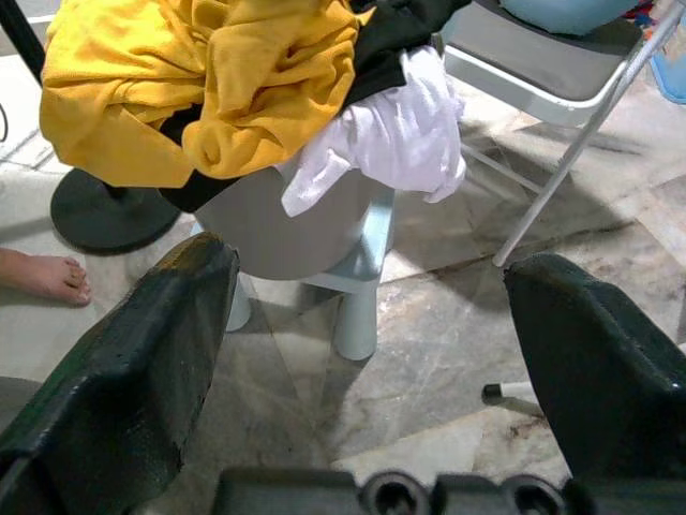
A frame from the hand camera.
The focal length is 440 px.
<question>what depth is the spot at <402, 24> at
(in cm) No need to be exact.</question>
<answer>38</answer>
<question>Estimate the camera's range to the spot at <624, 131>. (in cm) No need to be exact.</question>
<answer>122</answer>
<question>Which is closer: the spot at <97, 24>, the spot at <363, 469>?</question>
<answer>spot at <97, 24></answer>
